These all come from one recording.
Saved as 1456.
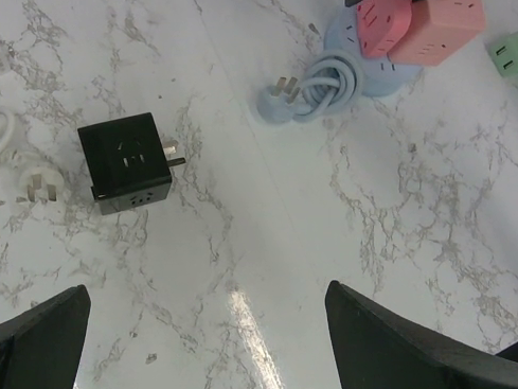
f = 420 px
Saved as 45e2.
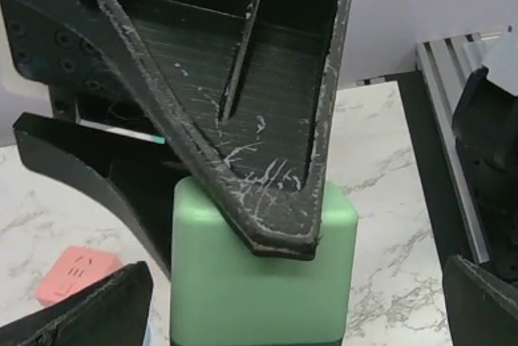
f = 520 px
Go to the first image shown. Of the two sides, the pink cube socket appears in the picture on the right.
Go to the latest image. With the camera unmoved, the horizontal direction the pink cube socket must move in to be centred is right.
